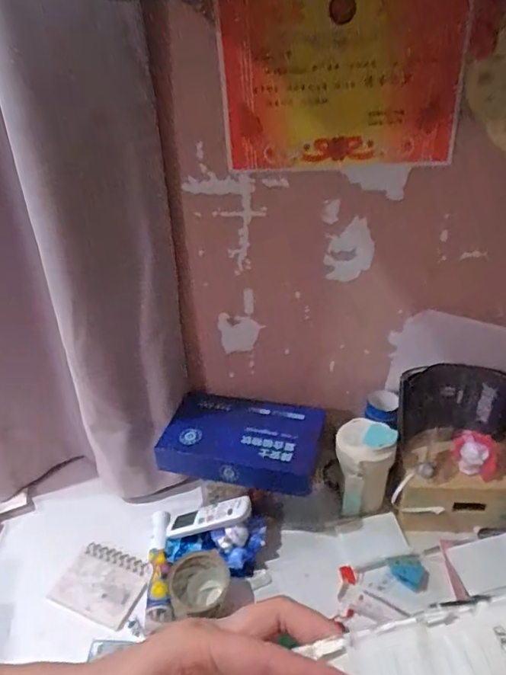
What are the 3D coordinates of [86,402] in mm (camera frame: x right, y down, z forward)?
(-249, 97, 753)

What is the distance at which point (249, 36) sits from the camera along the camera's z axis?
0.49 m

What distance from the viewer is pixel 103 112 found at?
384 mm

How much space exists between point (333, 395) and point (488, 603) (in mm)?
601

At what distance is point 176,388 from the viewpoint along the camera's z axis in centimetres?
85.1

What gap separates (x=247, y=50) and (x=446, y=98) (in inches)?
10.17

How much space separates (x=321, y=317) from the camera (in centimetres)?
79.0

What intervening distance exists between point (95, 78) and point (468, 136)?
49.2cm

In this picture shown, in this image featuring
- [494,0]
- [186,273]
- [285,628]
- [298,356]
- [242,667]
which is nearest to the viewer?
[242,667]

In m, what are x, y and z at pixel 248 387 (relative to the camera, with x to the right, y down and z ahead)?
(-0.008, 0.085, 0.860)

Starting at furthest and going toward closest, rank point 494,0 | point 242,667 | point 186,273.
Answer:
point 186,273, point 494,0, point 242,667

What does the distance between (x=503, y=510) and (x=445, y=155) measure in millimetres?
513

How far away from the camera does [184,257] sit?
703 millimetres

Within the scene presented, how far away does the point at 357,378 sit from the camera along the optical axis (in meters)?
0.82

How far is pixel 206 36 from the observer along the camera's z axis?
456 millimetres

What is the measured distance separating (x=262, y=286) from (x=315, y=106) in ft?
0.85

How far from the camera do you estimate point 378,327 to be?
0.79 metres

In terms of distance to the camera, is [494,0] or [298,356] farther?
[298,356]

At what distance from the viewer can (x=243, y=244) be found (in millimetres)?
717

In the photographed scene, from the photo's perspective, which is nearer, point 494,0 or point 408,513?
point 494,0

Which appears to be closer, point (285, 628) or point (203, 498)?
point (285, 628)

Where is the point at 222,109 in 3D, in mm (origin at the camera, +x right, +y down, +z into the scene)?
(-39, -290, 641)

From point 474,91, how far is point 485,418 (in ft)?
1.57
